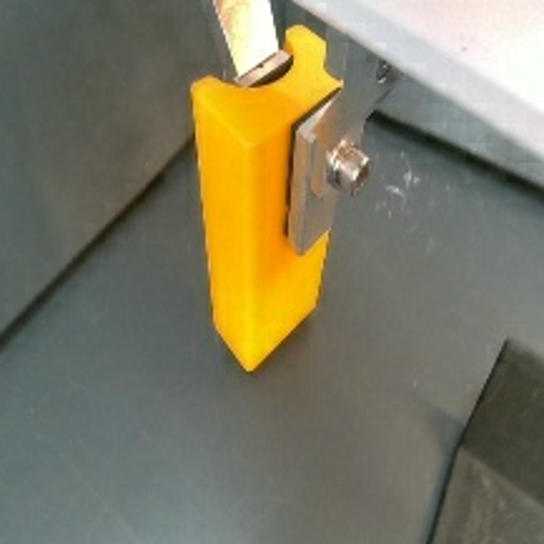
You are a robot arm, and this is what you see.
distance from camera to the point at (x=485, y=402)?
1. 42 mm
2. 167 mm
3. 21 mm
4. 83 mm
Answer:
2
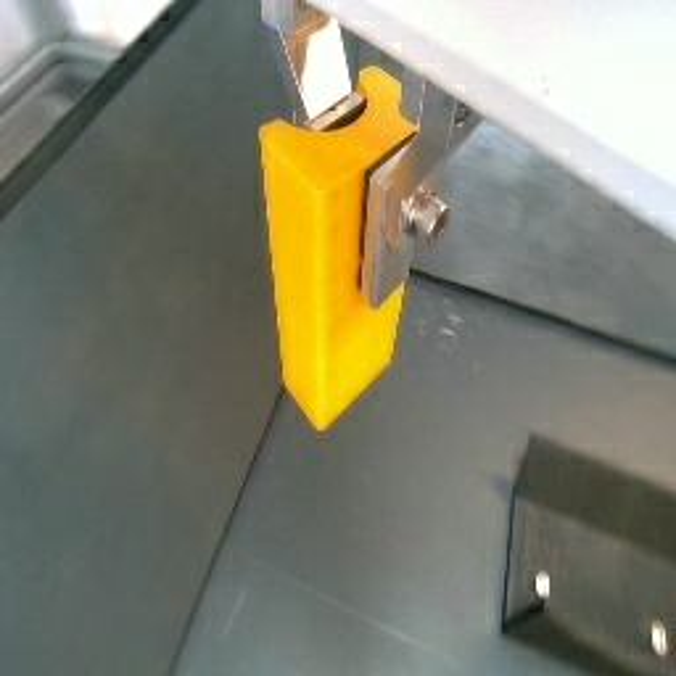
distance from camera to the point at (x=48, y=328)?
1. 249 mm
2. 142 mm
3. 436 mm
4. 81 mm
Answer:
1
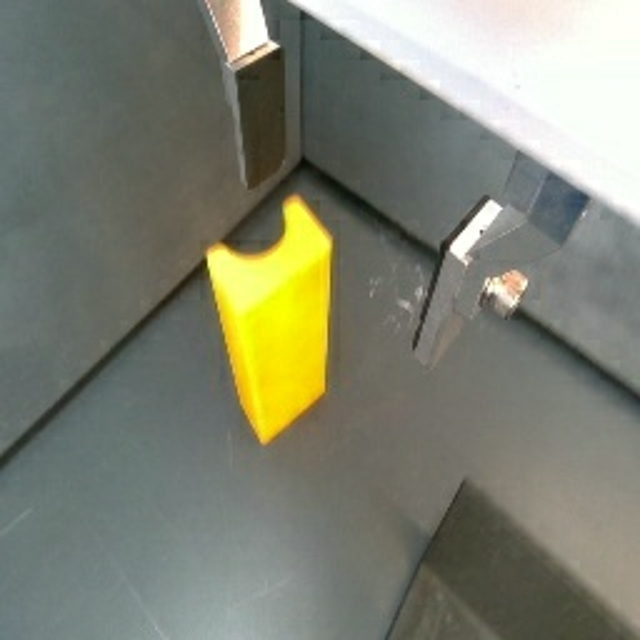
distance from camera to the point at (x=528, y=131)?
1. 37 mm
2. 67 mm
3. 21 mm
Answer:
2
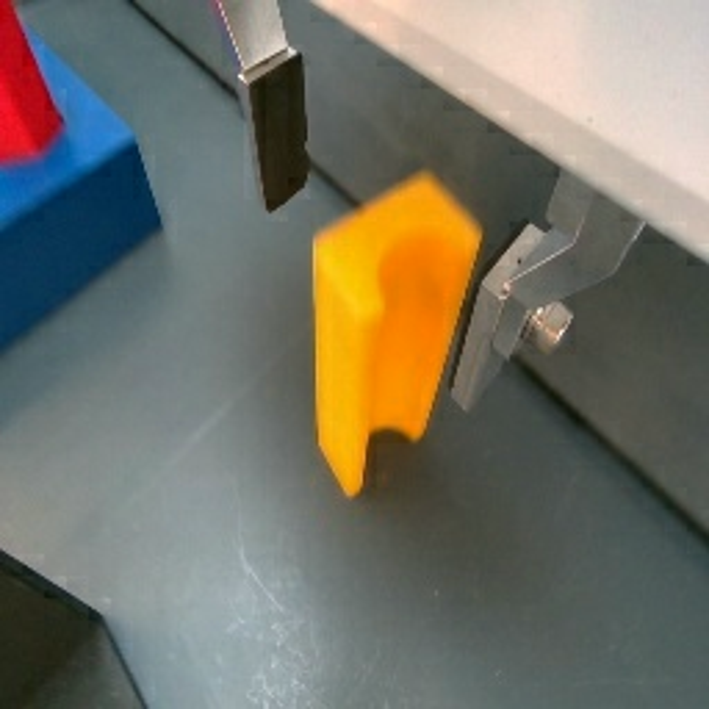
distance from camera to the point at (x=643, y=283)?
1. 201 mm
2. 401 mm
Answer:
1
